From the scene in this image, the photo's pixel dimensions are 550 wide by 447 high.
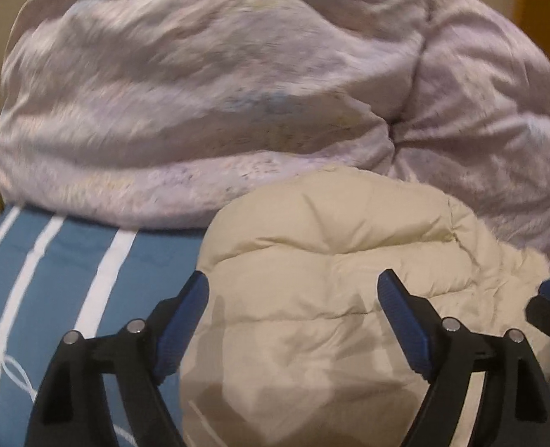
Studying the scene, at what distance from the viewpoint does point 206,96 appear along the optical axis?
19.8cm

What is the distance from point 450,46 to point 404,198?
186mm

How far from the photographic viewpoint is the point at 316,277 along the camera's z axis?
0.518 feet

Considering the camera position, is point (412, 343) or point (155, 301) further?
point (155, 301)

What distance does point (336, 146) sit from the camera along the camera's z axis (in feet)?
0.783

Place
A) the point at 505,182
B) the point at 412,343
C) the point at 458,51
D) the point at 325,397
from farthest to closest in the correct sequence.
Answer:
the point at 505,182
the point at 458,51
the point at 325,397
the point at 412,343

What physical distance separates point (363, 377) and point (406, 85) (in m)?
0.270

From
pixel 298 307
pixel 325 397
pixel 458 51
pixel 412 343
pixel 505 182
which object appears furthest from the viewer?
pixel 505 182

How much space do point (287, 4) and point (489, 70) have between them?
0.217 meters

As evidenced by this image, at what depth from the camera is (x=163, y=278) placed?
9.40 inches

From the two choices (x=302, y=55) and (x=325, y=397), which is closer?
(x=325, y=397)

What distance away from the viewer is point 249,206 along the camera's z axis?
19.0 centimetres

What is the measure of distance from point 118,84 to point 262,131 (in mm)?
163

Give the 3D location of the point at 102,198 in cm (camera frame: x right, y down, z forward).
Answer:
(-20.0, -2.5, 24.3)

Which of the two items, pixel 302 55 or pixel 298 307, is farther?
pixel 302 55

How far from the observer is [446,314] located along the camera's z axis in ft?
0.443

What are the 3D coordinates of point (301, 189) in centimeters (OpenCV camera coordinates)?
(2.0, -2.6, 19.0)

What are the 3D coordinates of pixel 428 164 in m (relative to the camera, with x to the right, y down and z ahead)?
(0.173, -0.065, 0.244)

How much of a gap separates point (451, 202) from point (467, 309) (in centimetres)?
9.6

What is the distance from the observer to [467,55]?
161 mm

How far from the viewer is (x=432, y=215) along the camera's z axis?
0.173 metres

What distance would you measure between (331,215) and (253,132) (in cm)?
10.9

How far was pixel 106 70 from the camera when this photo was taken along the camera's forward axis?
183 millimetres
